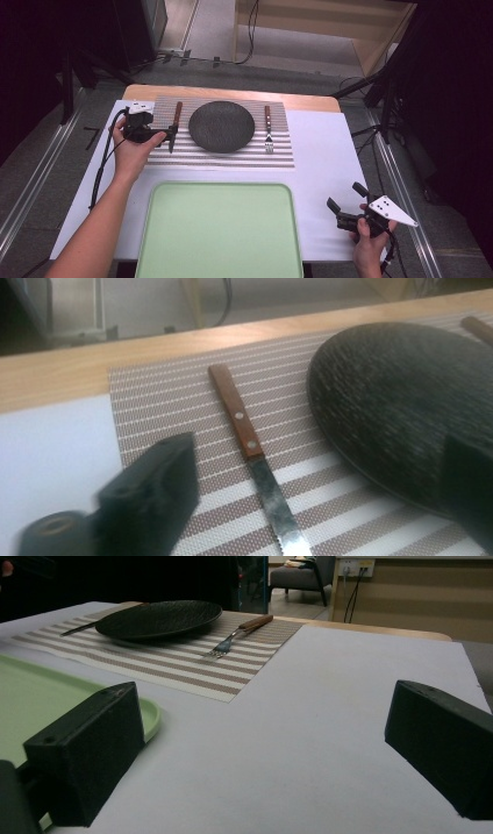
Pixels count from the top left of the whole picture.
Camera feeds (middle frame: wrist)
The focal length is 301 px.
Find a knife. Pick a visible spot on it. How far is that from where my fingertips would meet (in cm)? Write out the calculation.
Where the fingertips would meet: at (313, 449), depth ≈ 11.2 cm
Knife: at (271, 491), depth ≈ 19.2 cm
Forward = object depth − fingertip depth = 19.2 − 11.2 = 8.0 cm
Right of the fingertips ≈ -2.0 cm
Down from the fingertips ≈ 2.8 cm
Total distance = √(forward² + right² + down²) = √(8.0² + (-2.0)² + 2.8²) = 8.7 cm
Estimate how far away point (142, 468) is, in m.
0.076
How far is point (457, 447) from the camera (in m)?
0.091
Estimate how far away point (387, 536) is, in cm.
18.4
